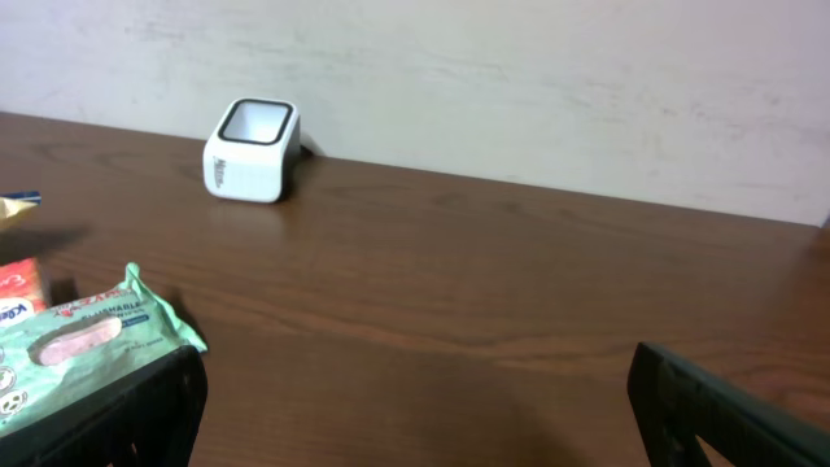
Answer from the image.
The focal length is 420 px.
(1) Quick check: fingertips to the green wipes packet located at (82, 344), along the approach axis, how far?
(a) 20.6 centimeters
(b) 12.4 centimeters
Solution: (b)
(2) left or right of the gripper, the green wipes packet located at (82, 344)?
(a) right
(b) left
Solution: (b)
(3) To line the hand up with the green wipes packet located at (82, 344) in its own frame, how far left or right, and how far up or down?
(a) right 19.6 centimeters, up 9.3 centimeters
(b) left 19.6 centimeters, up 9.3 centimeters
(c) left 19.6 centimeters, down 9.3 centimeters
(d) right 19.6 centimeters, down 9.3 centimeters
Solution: (c)
